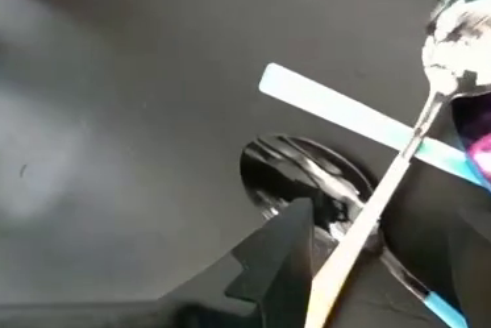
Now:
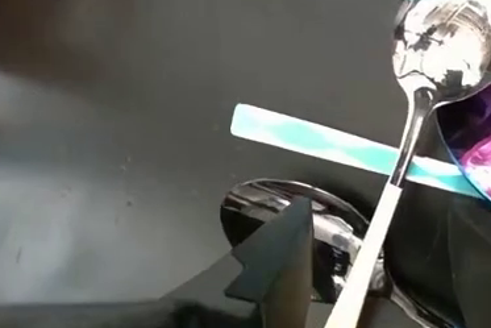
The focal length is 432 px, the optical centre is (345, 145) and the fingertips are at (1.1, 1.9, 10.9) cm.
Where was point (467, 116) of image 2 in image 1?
[478, 110]
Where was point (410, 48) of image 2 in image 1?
[438, 43]
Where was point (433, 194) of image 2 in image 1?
[436, 174]
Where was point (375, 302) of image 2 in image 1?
[365, 259]
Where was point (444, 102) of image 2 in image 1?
[460, 94]
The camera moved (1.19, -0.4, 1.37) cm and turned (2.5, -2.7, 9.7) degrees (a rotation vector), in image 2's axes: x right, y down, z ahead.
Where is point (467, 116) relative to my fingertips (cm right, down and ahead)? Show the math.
Match in image 1: (478, 110)
Lens distortion: small
Without the rotation = (478, 110) rotated by (-2.5, 2.7, -9.7) degrees = (494, 105)
Parallax in x = 494 − 467 = 27 px
Pixels from centre = 494 − 345 = 149 px
Depth = (focal length × move right − pixels from centre × move ahead) ÷ parallax = (432 × 1.19 − 149 × 1.37) ÷ 27 = (514.08 − 204.13) ÷ 27 = 309.95 ÷ 27 = 11.5 cm
Right of the camera = (x − centre x) × depth ÷ focal length = (467 − 345) × 11.5 ÷ 432 = 3.2 cm
Down from the camera = (y − centre y) × depth ÷ focal length = (116 − 145) × 11.5 ÷ 432 = -0.8 cm
Offset = (right, down, depth) − fingertips = (3.2, -0.8, 11.5) − (1.1, 1.9, 10.9) = (2.1, -2.7, 0.6) cm
Between the fingers? no
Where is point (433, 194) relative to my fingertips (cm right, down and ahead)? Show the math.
Match in image 1: (436, 174)
Lens distortion: small
Without the rotation = (436, 174) rotated by (-2.5, 2.7, -9.7) degrees = (463, 176)
Parallax in x = 463 − 433 = 30 px
Pixels from centre = 463 − 345 = 118 px
Depth = (focal length × move right − pixels from centre × move ahead) ÷ parallax = (432 × 1.19 − 118 × 1.37) ÷ 30 = (514.08 − 161.66) ÷ 30 = 352.42 ÷ 30 = 11.7 cm
Right of the camera = (x − centre x) × depth ÷ focal length = (433 − 345) × 11.7 ÷ 432 = 2.4 cm
Down from the camera = (y − centre y) × depth ÷ focal length = (194 − 145) × 11.7 ÷ 432 = 1.3 cm
Offset = (right, down, depth) − fingertips = (2.4, 1.3, 11.7) − (1.1, 1.9, 10.9) = (1.3, -0.6, 0.8) cm
Between the fingers? maybe
